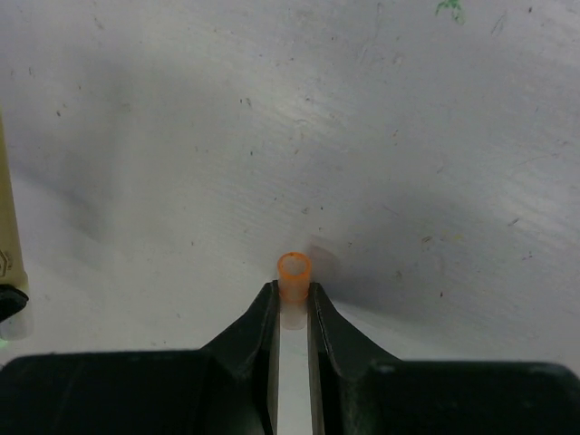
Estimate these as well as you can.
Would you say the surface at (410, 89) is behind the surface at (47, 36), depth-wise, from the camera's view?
nope
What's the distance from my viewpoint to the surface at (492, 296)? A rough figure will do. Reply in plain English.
Relative to the camera, the surface at (492, 296) sits at a depth of 5 inches.
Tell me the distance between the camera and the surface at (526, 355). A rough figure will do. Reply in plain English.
The depth of the surface at (526, 355) is 5 inches.
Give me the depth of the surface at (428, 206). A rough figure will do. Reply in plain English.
In camera coordinates, the surface at (428, 206) has a depth of 5 inches.
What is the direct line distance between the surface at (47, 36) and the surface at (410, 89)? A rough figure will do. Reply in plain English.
As the crow flies, the surface at (47, 36) to the surface at (410, 89) is 5 inches.
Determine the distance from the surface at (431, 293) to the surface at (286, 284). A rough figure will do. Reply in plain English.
Measured in 3D, the distance from the surface at (431, 293) to the surface at (286, 284) is 2 inches.
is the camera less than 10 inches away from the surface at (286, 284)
yep
